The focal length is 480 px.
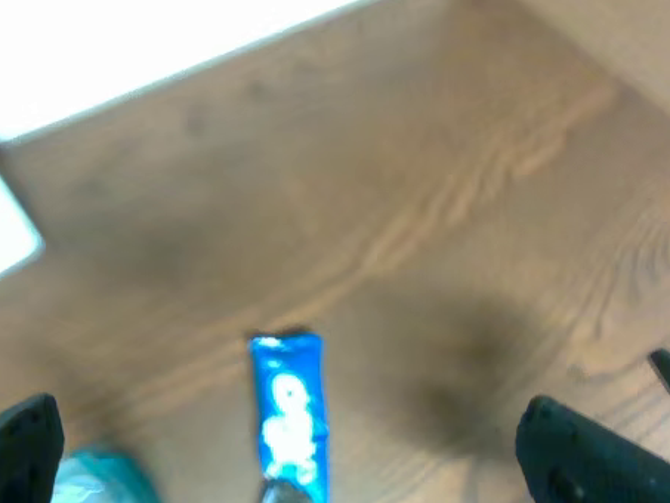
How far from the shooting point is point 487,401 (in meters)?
0.464

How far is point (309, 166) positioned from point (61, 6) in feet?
0.958

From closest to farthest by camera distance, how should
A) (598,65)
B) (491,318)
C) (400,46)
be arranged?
1. (491,318)
2. (400,46)
3. (598,65)

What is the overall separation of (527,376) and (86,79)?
21.65 inches

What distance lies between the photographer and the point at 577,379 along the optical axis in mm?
494

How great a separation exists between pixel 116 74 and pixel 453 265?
1.403 ft

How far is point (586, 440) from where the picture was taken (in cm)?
8.0

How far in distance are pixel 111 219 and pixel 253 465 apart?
277 millimetres

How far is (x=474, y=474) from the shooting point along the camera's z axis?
1.412ft

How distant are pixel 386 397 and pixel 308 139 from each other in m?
0.305

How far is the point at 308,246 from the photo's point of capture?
0.504 meters

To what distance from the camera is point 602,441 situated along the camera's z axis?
0.078m

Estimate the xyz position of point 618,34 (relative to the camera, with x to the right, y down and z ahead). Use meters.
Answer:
(0.402, -0.310, 0.726)

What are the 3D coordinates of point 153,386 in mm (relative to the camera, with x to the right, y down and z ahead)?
(-160, 119, 406)

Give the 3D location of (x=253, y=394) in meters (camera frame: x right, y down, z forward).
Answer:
(-0.073, 0.127, 0.422)

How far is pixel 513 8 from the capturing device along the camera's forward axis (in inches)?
30.29

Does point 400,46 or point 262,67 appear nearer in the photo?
point 262,67

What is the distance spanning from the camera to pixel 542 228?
577 mm

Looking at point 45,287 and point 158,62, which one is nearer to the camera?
point 45,287

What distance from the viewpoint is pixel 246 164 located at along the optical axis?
1.761ft

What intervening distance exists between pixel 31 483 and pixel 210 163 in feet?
1.554

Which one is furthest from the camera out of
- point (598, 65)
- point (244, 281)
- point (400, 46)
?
point (598, 65)

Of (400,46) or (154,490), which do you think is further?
(400,46)
